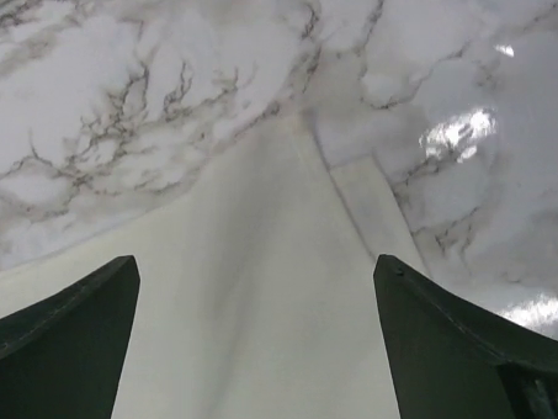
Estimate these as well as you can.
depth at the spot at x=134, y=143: 0.29 m
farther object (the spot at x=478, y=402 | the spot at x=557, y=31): The spot at x=557, y=31
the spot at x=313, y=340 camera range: 0.28 m
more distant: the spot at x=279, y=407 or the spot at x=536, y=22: The spot at x=279, y=407
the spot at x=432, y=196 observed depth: 0.26 m
